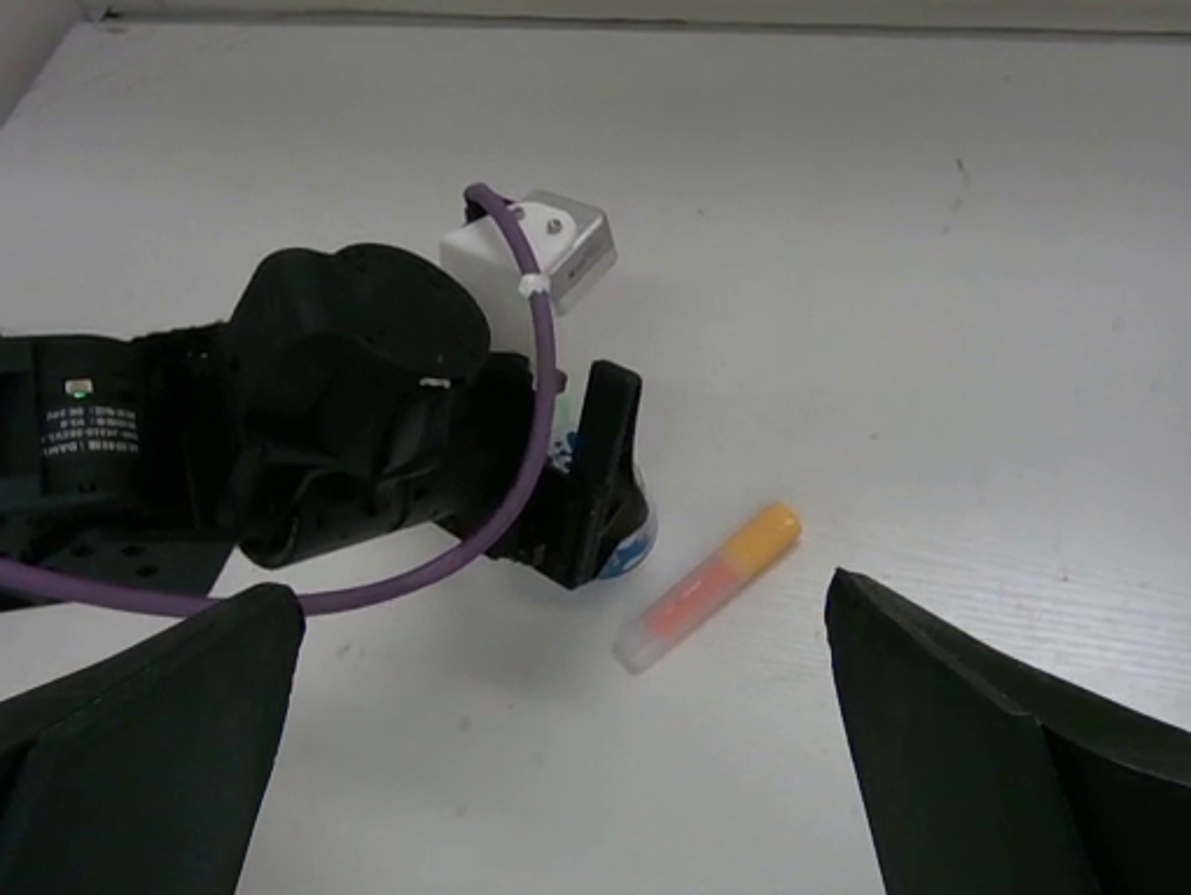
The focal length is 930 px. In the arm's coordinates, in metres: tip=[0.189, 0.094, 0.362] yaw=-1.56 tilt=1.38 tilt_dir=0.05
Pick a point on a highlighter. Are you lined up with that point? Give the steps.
Highlighter: at (771, 531)
Where the gripper would land, going straight down: (737, 855)
Gap right in the image ~ 0.034 m
Gap up in the image ~ 0.160 m
Image right, in the arm's axes = (cos(yaw), sin(yaw)) = (cos(-1.56), sin(-1.56)) = (0.011, -1.000)
Image up, in the arm's axes = (-sin(yaw), cos(yaw)) = (1.000, 0.011)
Move = gap right * image right + gap up * image up = 0.034 * (0.011, -1.000) + 0.160 * (1.000, 0.011) = (0.160, -0.032) m
Goal = tip + move = (0.189, 0.094) + (0.160, -0.032) = (0.349, 0.062) m
Distance to move = sqrt(0.160**2 + (-0.032)**2) = 0.163 m
Lined up (within 0.02 m)? 0.163 >= 0.02, so no
